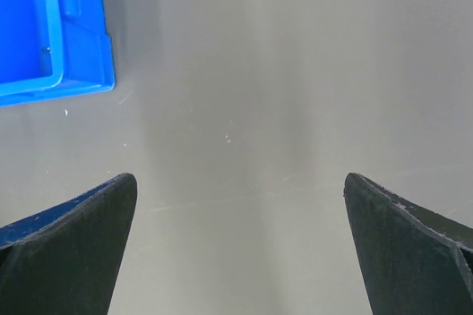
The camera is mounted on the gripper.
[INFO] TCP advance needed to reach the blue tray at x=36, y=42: 0.232 m
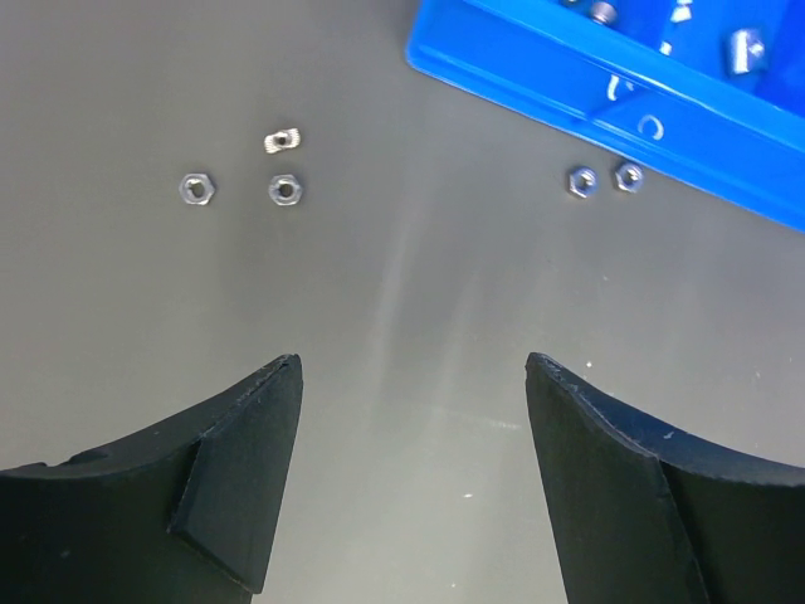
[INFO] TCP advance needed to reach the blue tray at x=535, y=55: 0.100 m
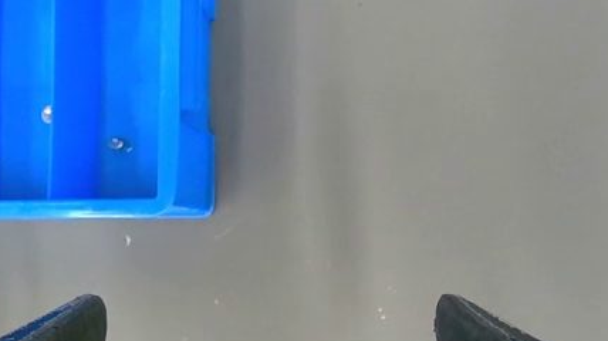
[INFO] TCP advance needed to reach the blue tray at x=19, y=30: 0.297 m
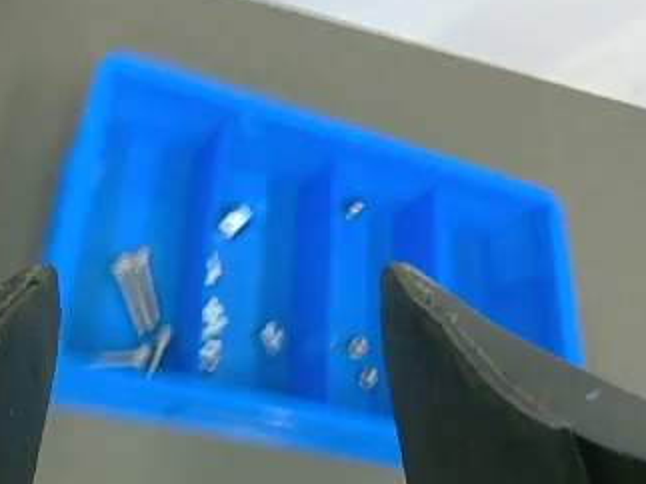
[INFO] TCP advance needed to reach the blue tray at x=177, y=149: 0.279 m
